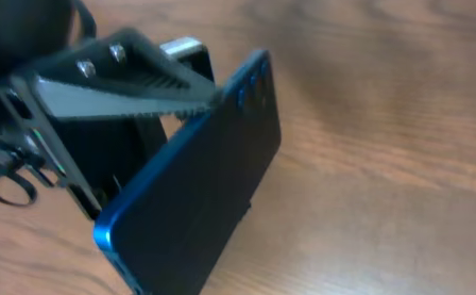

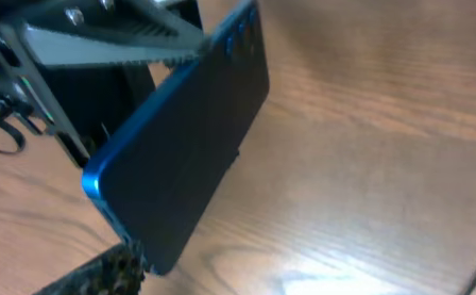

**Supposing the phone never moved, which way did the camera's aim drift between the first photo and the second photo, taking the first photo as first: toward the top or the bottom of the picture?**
the bottom

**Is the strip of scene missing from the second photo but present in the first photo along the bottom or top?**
top

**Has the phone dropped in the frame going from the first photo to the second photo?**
no

